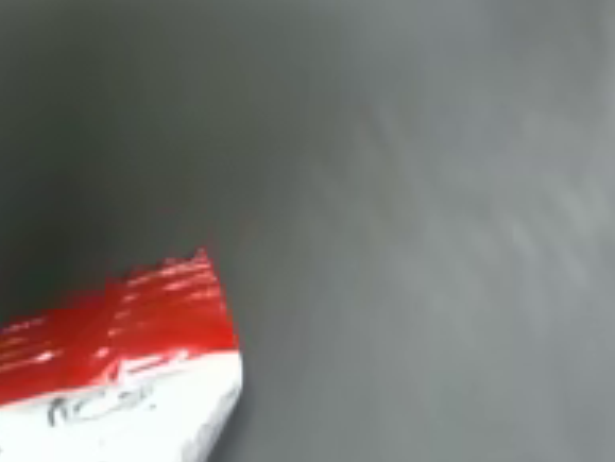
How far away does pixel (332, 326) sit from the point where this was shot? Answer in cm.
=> 12 centimeters
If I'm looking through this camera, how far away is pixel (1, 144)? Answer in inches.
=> 5 inches
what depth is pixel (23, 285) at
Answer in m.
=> 0.12 meters
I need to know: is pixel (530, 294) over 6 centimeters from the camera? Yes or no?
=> yes
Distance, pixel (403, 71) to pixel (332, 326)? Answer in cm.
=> 3 centimeters
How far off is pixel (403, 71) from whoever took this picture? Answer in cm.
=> 12 centimeters
